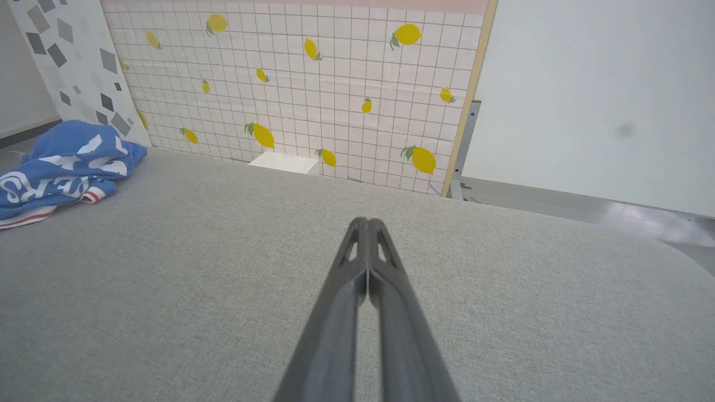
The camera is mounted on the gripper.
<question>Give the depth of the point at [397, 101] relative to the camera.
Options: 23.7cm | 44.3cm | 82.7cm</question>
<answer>82.7cm</answer>
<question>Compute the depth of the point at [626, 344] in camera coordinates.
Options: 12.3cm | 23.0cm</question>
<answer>23.0cm</answer>
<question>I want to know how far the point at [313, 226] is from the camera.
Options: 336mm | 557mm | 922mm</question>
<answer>336mm</answer>
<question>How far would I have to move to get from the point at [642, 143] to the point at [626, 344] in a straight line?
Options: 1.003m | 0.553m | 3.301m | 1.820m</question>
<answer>1.003m</answer>
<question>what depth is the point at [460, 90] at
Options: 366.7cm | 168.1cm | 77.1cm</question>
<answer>77.1cm</answer>
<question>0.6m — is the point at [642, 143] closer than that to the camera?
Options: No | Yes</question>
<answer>No</answer>
